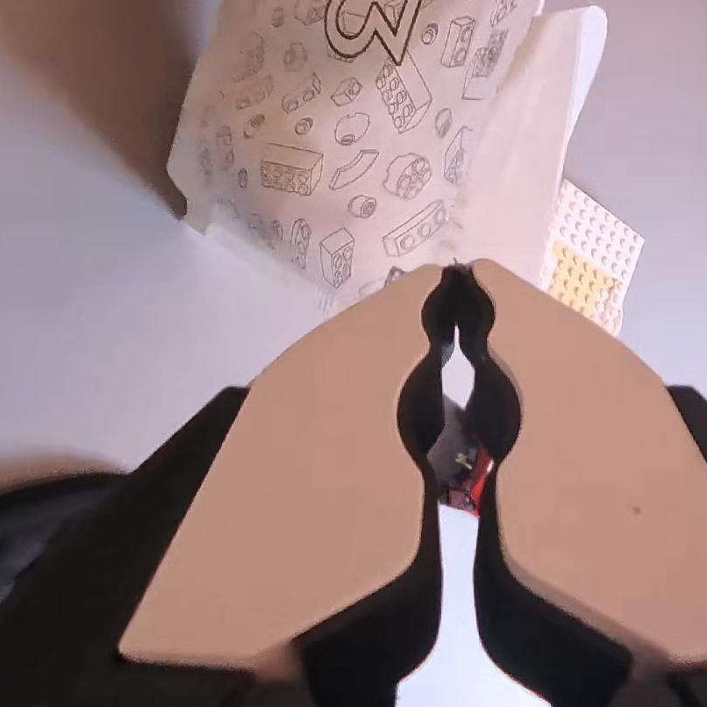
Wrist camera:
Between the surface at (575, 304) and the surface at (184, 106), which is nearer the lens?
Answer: The surface at (184, 106)
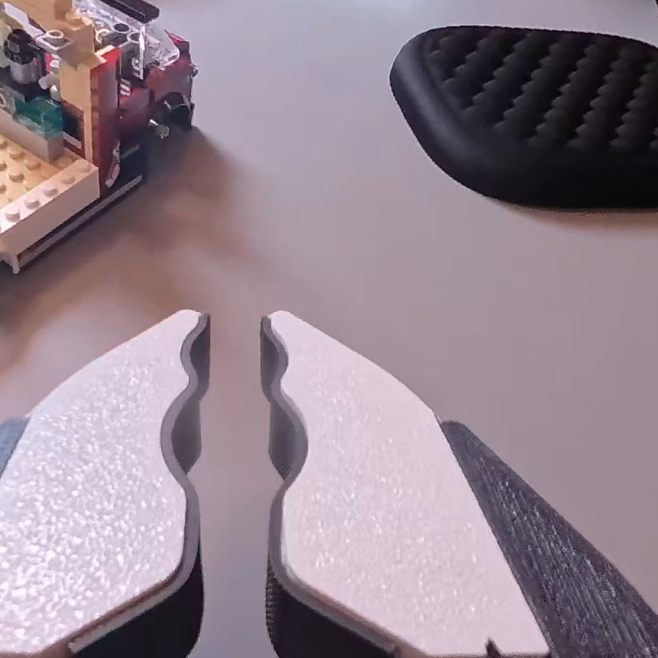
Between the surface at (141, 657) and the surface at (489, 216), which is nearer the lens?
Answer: The surface at (141, 657)
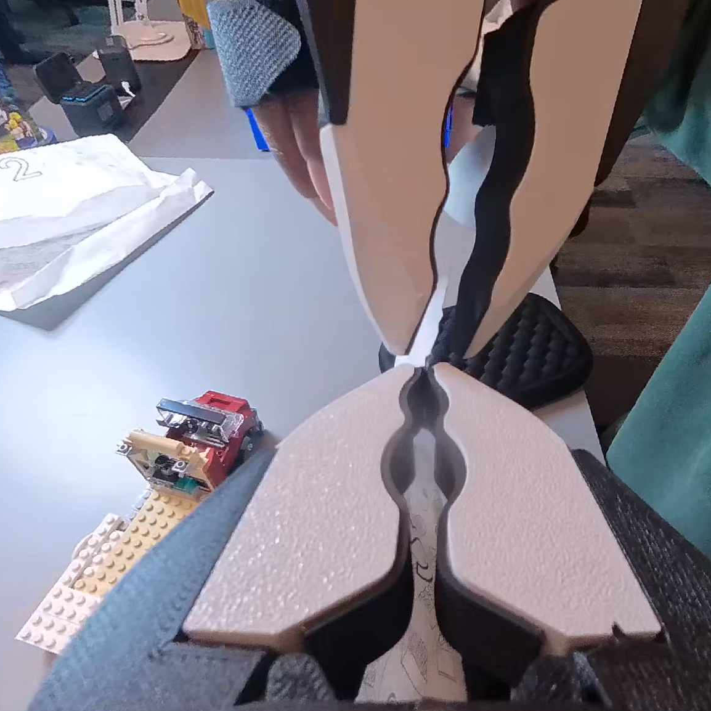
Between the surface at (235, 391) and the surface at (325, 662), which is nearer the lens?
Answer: The surface at (325, 662)
